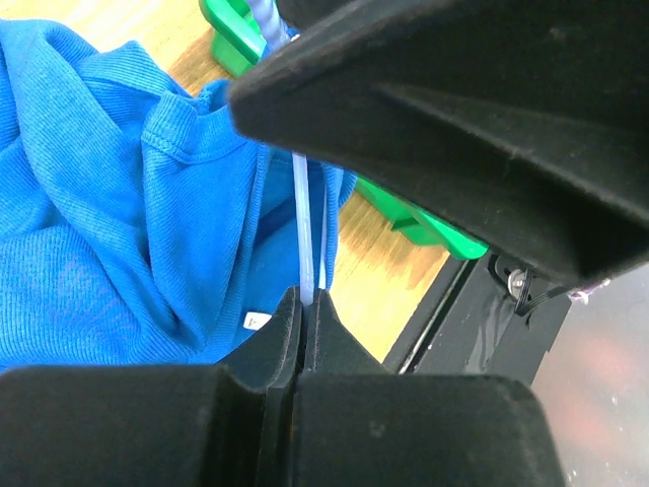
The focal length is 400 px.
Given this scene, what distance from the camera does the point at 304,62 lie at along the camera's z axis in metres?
0.06

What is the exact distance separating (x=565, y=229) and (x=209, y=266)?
16.6 cm

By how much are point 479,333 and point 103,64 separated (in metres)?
0.34

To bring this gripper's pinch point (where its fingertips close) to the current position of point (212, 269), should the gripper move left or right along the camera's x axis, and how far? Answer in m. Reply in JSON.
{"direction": "left", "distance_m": 0.052}

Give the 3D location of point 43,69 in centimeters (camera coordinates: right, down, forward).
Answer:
(-13.0, -8.2, 17.9)

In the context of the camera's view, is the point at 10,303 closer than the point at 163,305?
Yes

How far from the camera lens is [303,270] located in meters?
0.13

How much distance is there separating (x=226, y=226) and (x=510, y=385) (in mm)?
179

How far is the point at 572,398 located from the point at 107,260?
443 millimetres

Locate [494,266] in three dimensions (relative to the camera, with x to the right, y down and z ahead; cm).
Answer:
(15.6, 1.7, 36.9)

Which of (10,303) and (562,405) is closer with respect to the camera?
(10,303)

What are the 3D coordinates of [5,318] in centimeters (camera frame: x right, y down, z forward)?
(-13.7, 3.0, 16.7)

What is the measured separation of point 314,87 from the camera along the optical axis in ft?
0.20

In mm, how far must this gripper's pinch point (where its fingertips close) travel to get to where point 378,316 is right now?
173

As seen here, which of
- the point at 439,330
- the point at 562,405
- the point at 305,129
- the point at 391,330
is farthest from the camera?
the point at 562,405

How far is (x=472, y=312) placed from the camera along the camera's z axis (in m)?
0.36

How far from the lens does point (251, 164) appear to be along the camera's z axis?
194 mm

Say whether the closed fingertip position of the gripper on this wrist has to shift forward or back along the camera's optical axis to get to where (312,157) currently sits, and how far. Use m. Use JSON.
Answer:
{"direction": "back", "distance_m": 0.069}

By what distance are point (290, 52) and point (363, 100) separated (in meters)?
0.01

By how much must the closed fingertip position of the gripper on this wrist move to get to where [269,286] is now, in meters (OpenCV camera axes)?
(-0.027, 0.004, 0.083)

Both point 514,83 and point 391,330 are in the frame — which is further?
point 391,330

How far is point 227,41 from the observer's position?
228mm

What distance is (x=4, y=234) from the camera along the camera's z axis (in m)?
0.18

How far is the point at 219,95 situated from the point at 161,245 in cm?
9.7

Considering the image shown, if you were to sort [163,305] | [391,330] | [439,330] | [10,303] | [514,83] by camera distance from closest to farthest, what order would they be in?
[514,83]
[10,303]
[163,305]
[391,330]
[439,330]

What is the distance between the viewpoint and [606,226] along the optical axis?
2.55 inches

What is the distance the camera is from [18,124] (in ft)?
0.63
